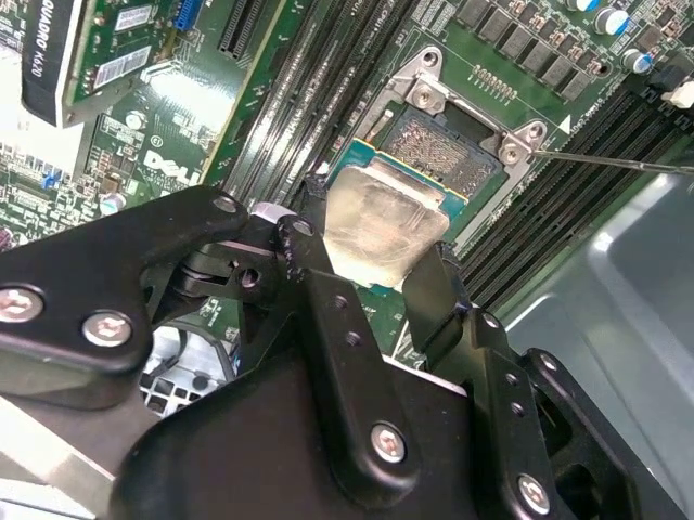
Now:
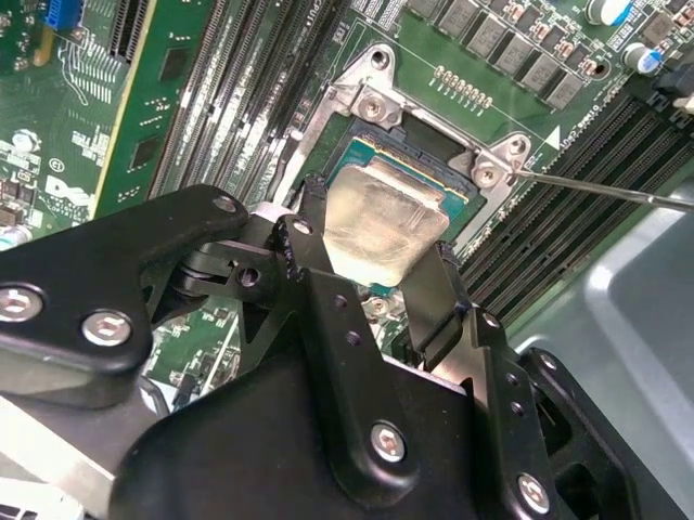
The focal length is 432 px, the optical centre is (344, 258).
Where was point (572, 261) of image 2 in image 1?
[577, 229]
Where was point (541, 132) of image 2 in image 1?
[555, 120]
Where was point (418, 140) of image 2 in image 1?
[456, 124]
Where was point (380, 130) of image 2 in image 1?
[426, 116]
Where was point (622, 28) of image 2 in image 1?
[622, 37]
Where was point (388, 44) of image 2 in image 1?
[437, 47]
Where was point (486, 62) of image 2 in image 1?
[514, 62]
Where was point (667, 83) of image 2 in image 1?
[656, 81]
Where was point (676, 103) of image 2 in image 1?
[663, 96]
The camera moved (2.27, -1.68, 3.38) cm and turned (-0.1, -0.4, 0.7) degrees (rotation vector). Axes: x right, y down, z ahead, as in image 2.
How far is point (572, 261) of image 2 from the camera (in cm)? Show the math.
Same point in image 1: (577, 229)
Lens distortion: small
Without the rotation = (577, 229) rotated by (0.1, 0.4, -0.7) degrees = (581, 225)
Parallax in y = 225 - 261 = -36 px
Pixels from centre = 225 - 258 = -33 px
Depth = (focal length * move down - pixels from centre * move ahead) / parallax = (432 * (-1.68) - (-33) * 3.38) / (-36) = (-725.76 - (-111.54)) / (-36) = -614.22 / (-36) = 17.1 cm
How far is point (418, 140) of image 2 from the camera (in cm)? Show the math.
Same point in image 1: (456, 124)
Lens distortion: small
Without the rotation = (456, 124) rotated by (0.1, 0.4, -0.7) degrees = (458, 122)
Parallax in x = 458 - 418 = 40 px
Pixels from centre = 458 - 344 = 114 px
Depth = (focal length * move right - pixels from centre * move ahead) / parallax = (432 * 2.27 - 114 * 3.38) / 40 = (980.64 - 385.32) / 40 = 595.32 / 40 = 14.9 cm
